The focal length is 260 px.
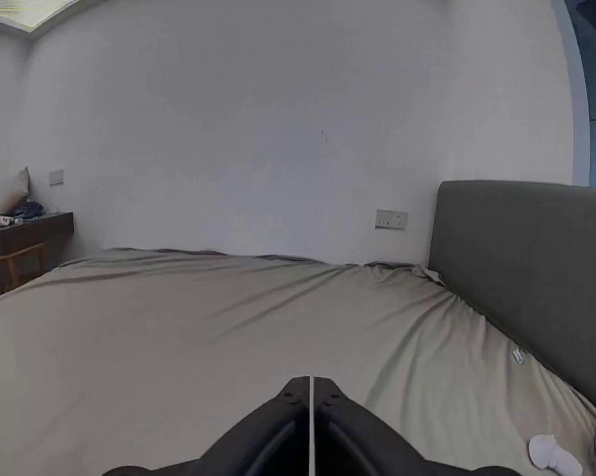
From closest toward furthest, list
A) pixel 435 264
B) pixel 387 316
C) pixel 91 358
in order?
pixel 91 358 → pixel 387 316 → pixel 435 264

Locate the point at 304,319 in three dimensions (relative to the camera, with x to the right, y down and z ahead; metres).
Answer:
(0.017, 0.239, 0.748)

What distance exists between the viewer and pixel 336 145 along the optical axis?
51.29 inches

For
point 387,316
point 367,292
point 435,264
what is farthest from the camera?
point 435,264

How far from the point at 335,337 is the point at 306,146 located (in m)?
0.977

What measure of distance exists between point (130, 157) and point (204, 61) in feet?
2.227

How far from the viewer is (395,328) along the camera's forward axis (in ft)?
2.339

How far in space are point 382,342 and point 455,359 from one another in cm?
20.3

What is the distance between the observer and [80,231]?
1.411 meters

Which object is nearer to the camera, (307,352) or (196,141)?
(307,352)

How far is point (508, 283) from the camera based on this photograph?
68.9cm

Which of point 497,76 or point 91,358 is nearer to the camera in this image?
point 91,358

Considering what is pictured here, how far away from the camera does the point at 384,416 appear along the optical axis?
1.253 feet

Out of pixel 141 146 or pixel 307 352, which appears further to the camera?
pixel 141 146

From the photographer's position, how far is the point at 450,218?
3.769ft

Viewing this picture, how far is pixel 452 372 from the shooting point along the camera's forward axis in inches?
19.51

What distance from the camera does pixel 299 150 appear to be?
4.308ft

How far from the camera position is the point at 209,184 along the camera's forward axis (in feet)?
4.437

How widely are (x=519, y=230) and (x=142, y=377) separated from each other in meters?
1.115

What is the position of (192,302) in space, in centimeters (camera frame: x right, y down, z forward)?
(-35.0, 20.4, 80.7)

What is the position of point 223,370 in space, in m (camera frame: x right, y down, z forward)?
(-0.162, 0.276, 0.498)

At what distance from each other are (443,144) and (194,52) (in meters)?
1.478

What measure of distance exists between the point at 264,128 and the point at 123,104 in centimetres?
91.6
